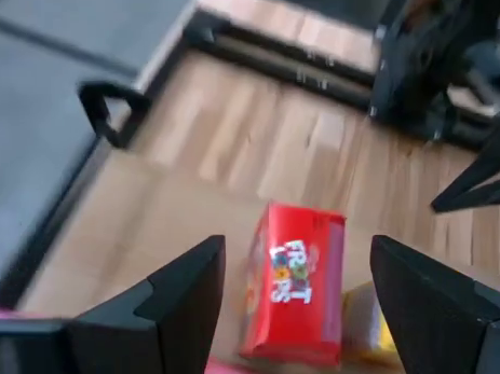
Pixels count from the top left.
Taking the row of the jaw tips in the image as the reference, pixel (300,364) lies below it.
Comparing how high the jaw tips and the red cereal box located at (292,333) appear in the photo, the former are higher.
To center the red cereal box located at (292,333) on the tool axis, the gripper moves 1 mm to the left and 57 mm down.
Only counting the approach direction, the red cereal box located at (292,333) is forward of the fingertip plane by 28 mm.
